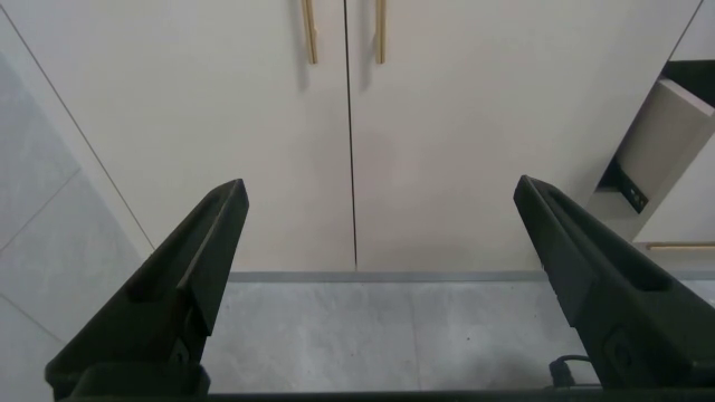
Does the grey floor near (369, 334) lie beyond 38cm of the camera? yes
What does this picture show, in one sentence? A gripper's two dark jaws are held open in front of pale cabinet doors above a grey tiled floor.
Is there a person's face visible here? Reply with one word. No
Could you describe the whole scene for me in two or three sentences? Two pale cabinet doors with slim gold-coloured handles fill most of the view, with grey tiles below them and at the left. On the right, a drawer appears to be pulled open. Two black gripper jaws reach in from the lower corners with nothing held between them.
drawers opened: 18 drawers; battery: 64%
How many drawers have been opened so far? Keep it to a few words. 18 drawers
